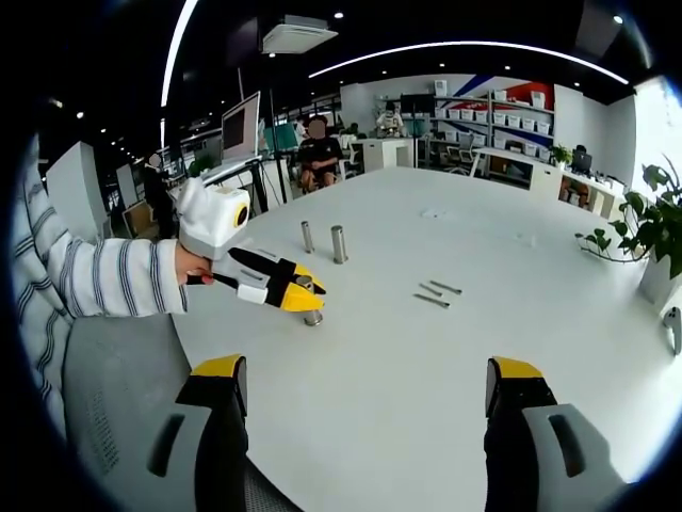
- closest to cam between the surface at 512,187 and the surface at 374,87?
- The surface at 512,187.
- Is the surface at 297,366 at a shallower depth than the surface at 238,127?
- Yep.
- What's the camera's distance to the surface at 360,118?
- 213.7in.
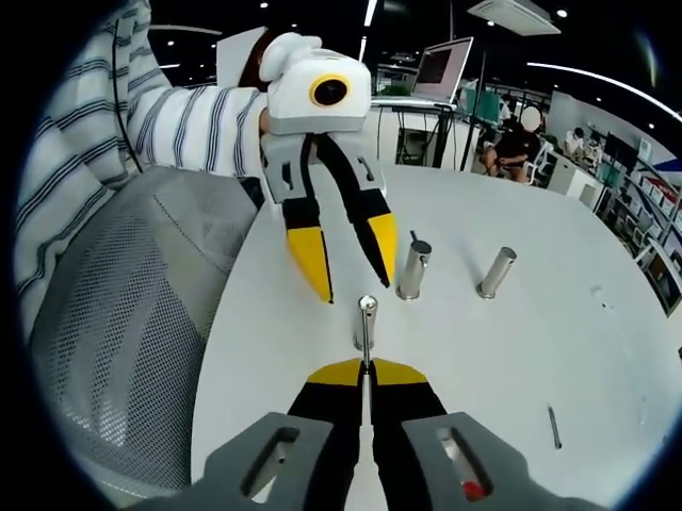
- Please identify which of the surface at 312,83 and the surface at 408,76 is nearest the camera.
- The surface at 312,83.
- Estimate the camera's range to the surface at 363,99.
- 5.2in.
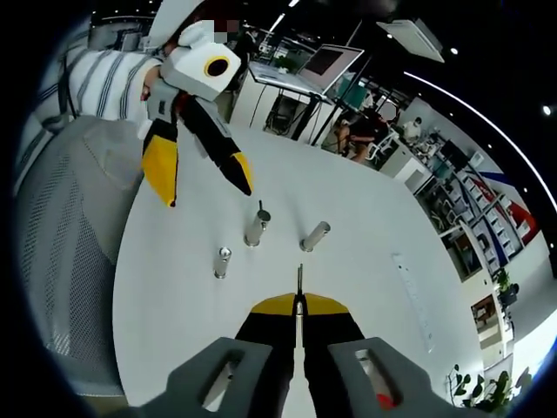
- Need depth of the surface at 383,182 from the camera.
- 29.8in.
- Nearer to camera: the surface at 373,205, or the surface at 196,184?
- The surface at 196,184.
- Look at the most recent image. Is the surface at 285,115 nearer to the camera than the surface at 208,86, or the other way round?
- The surface at 208,86.
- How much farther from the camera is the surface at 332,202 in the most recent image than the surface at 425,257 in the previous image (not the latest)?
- 10.5in.
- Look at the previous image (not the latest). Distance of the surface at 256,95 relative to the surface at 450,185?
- 16.8in.
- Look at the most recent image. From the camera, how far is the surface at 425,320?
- 12.8in.
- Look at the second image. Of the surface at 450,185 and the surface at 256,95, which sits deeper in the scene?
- The surface at 450,185.
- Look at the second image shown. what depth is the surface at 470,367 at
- 6.7in.
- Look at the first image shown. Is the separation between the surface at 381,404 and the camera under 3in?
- Nope.
